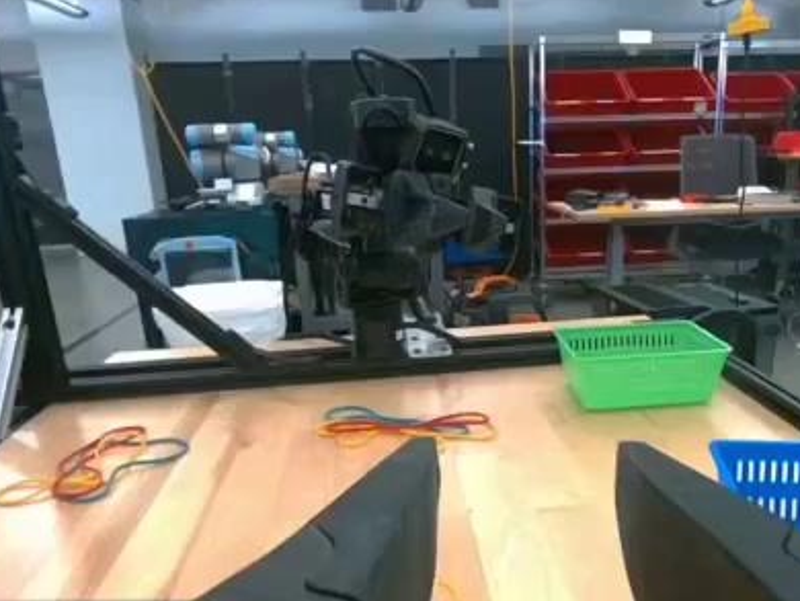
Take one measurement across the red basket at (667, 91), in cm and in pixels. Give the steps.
True size ≈ 56.2 cm
Opposite edges: (630, 91), (714, 91)
Size in the image = 714 − 630 = 84 px
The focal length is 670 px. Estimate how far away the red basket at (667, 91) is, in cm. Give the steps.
Distance = focal length × true size / size in the image = 670 × 56.2 / 84 = 448.3 cm
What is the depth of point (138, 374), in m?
0.737
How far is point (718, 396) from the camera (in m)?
0.658
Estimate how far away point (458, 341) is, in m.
0.788
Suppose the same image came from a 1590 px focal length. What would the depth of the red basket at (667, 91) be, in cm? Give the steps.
Distance = focal length × true size / size in the image = 1590 × 56.2 / 84 = 1063.8 cm
